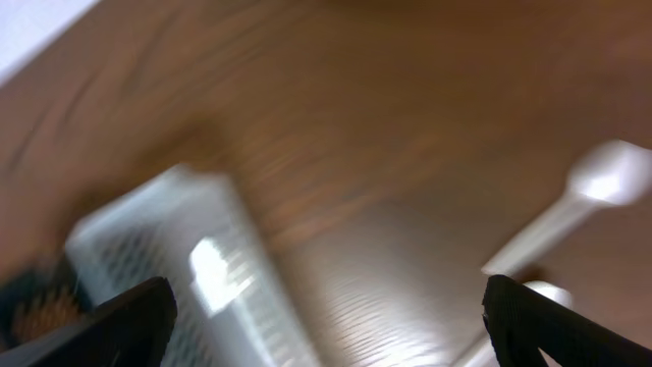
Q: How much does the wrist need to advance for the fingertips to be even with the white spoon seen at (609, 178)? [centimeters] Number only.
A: 20
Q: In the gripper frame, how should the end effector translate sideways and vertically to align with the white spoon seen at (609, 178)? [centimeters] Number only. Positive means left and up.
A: -25, -5
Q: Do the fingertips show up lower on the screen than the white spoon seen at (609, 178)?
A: yes
